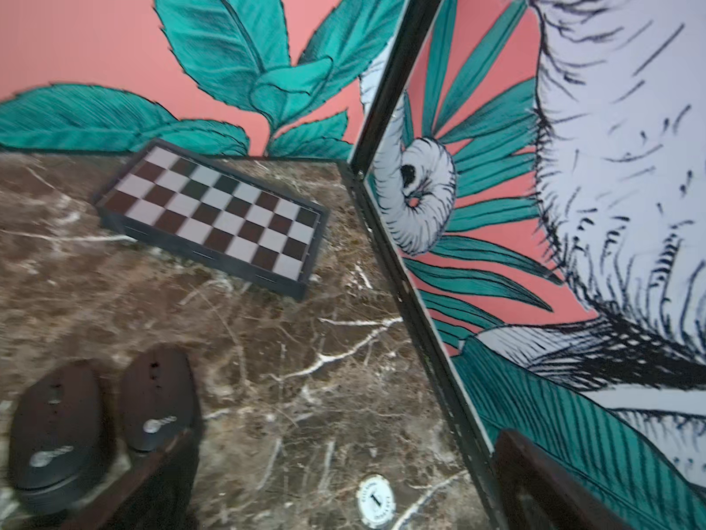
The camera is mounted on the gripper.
[request] Suppose a half-photo thumbnail must include the chessboard case seen at (x=116, y=221). Which half, right or left, should it show?
[reply] left
[request] From which side should air be blown at the black mouse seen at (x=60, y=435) to move it toward the photo's middle, right or left?
[reply] left
